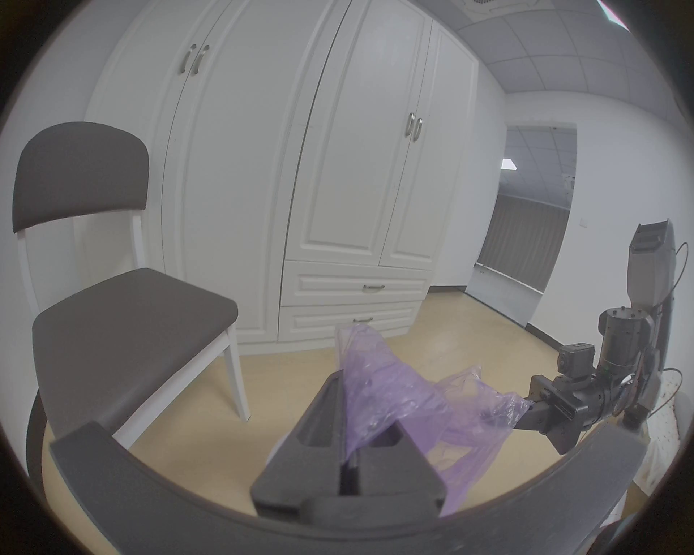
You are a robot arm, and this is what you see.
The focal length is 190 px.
Q1. Is the surface at (x=399, y=308) farther from the camera than the surface at (x=478, y=183), or is it the other way around?
A1. The surface at (x=478, y=183) is further.

Q2. Estimate the camera's range to the surface at (x=220, y=186).
A2. The depth is 442 mm.

Q3. Which is the more distant of the surface at (x=285, y=246) and the surface at (x=307, y=327)?
A3. The surface at (x=307, y=327), it's more distant.

Q4. how far away is the surface at (x=333, y=312) from the camera in this shot
A4. Approximately 807 mm.

Q5. At what distance from the camera does the surface at (x=395, y=256) appear?
A5. 825 mm from the camera.

Q6. Based on this photo, what's the distance between the surface at (x=333, y=312) and the surface at (x=395, y=256)?
A6. ~369 mm

